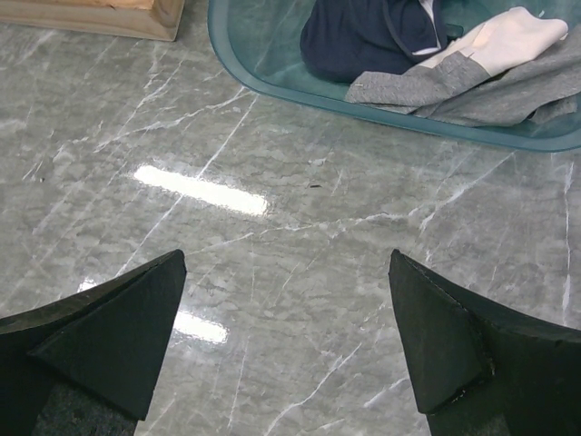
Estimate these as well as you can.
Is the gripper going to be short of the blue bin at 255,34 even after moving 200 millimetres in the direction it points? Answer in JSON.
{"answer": true}
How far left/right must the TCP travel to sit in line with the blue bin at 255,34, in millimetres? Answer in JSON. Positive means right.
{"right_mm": -44}
